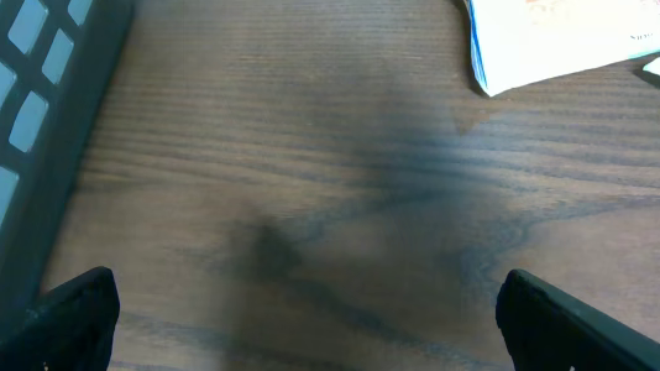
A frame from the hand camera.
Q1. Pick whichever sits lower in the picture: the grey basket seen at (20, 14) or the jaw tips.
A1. the jaw tips

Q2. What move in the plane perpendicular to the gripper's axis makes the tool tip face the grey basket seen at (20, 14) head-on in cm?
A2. left 11.5, then up 5.0

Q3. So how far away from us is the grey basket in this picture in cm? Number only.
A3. 16.2

